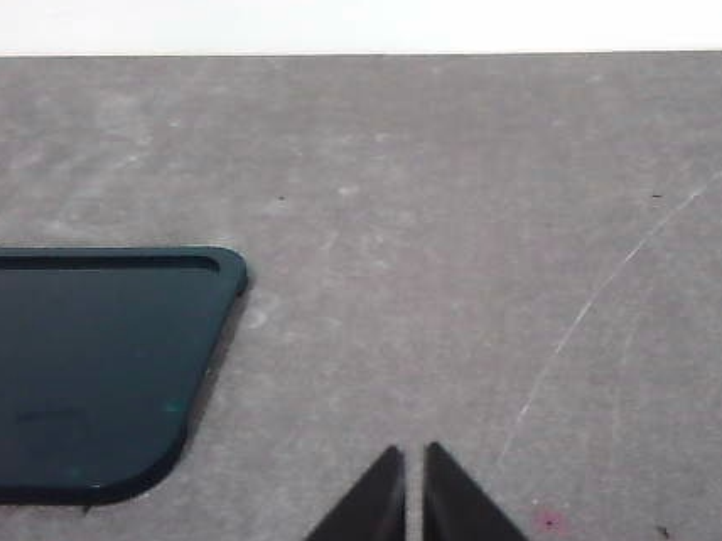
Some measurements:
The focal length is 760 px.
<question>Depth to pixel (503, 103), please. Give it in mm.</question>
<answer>Approximately 576 mm.</answer>
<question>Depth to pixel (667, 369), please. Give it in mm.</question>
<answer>Approximately 309 mm.</answer>
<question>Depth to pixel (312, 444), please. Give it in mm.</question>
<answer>Approximately 286 mm.</answer>
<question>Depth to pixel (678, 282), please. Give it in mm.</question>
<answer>Approximately 362 mm.</answer>
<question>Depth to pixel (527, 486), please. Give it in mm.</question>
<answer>Approximately 261 mm.</answer>
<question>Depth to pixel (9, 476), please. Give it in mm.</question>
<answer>Approximately 275 mm.</answer>
